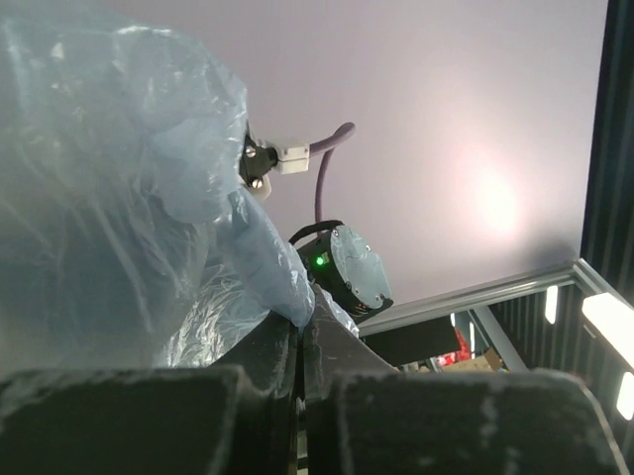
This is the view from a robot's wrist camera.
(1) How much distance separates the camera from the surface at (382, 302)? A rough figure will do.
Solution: around 27 cm
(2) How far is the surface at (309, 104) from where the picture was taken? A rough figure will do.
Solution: around 63 cm
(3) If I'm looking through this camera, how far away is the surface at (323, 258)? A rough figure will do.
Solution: around 25 cm
